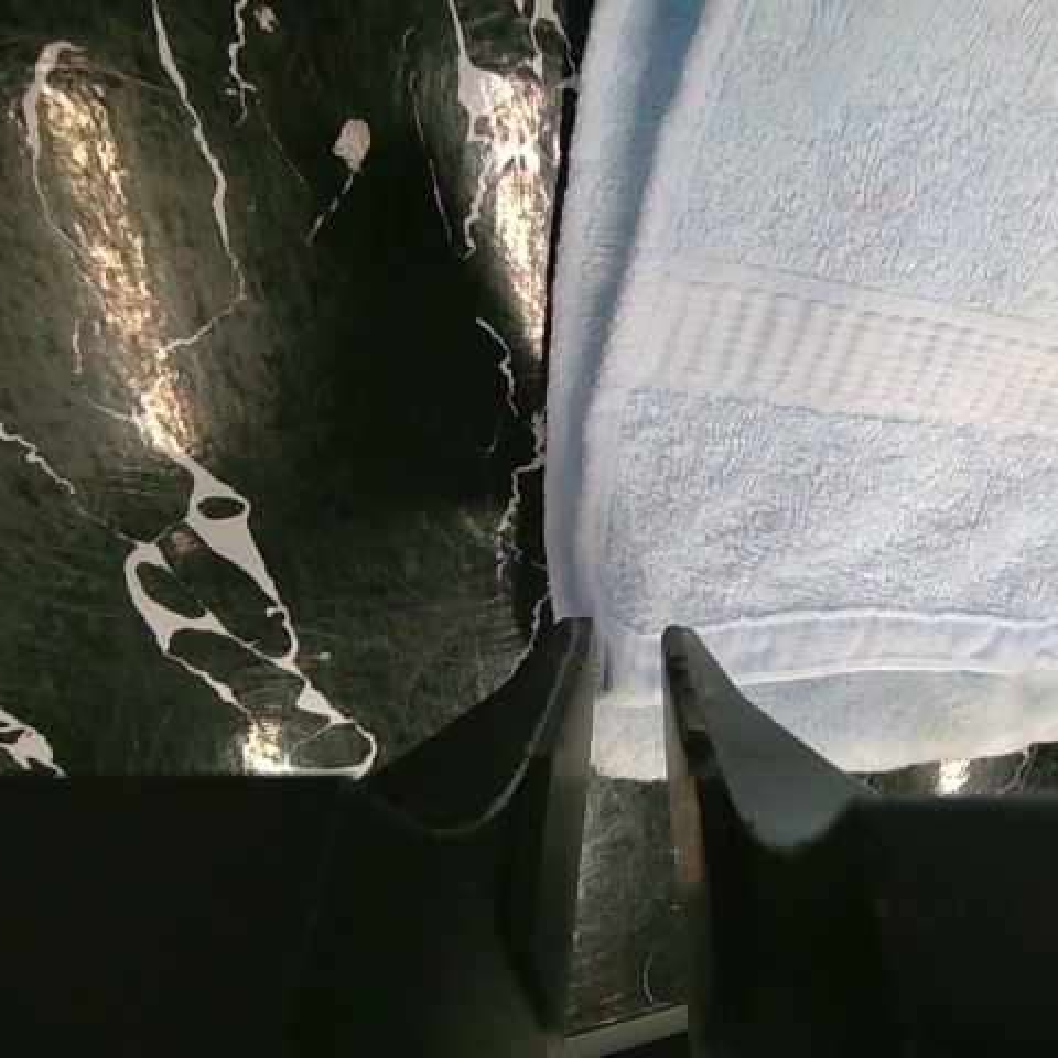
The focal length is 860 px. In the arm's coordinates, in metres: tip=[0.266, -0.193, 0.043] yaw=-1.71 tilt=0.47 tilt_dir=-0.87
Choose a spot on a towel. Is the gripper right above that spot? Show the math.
Towel: at (946, 391)
Spot straight below the gripper: (587, 572)
Offset right in the picture ≈ 0.076 m
Offset up in the picture ≈ 0.031 m
Picture right, in the arm's axes = (cos(yaw), sin(yaw)) = (cos(-1.71), sin(-1.71)) = (-0.139, -0.990)
Picture up, in the arm's axes = (-sin(yaw), cos(yaw)) = (0.990, -0.139)
Move = offset right · picture right + offset up · picture up = 0.076 · (-0.139, -0.990) + 0.031 · (0.990, -0.139) = (0.020, -0.080) m
Target = tip + move = (0.266, -0.193) + (0.020, -0.080) = (0.286, -0.273) m
Distance to move = √(0.020² + (-0.080)²) = 0.082 m
Lined up (within 0.02 m)? 0.082 ≥ 0.02, so no
